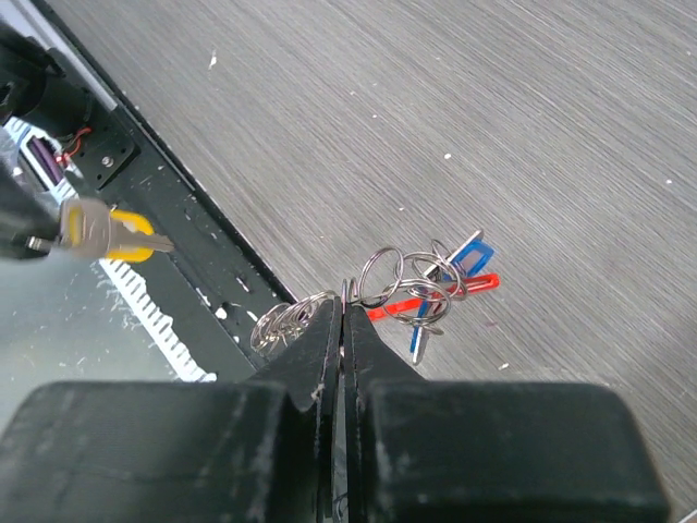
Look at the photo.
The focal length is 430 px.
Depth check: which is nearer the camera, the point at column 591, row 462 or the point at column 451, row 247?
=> The point at column 591, row 462.
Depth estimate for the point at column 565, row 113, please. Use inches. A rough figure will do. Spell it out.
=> Fourteen inches.
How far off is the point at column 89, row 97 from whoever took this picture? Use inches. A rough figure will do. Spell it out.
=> Nineteen inches.
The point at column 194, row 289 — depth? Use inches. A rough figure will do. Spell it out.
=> Seventeen inches.
